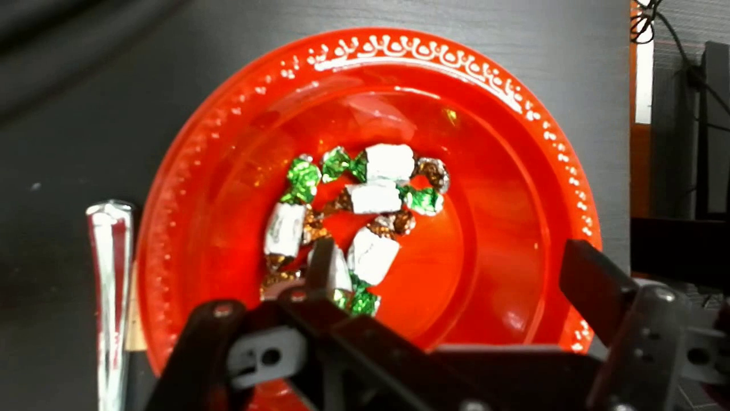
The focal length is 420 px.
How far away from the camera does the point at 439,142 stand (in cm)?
19.0

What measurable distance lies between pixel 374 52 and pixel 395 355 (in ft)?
0.338

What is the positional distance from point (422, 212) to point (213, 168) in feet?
0.309

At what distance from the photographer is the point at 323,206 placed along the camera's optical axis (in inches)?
7.30

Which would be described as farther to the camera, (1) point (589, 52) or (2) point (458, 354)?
(1) point (589, 52)

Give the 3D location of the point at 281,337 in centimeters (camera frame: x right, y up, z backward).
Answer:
(-2.3, -3.5, -11.2)

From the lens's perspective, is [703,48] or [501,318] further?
[703,48]

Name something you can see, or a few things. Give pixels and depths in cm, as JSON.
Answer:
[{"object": "red bowl", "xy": [393, 48], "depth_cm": 14.7}]

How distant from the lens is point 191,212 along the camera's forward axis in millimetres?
137

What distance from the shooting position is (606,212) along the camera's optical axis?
239 millimetres

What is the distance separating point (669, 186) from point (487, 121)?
4.284 ft

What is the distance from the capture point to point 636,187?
3.845 feet

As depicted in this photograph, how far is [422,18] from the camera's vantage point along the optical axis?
0.677 ft

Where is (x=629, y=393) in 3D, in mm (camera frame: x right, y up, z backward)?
(45, -32, -73)

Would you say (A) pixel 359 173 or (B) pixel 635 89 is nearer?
(A) pixel 359 173

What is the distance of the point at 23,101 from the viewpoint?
166mm

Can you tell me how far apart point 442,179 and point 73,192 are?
0.510 ft

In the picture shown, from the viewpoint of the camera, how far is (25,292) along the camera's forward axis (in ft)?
0.549
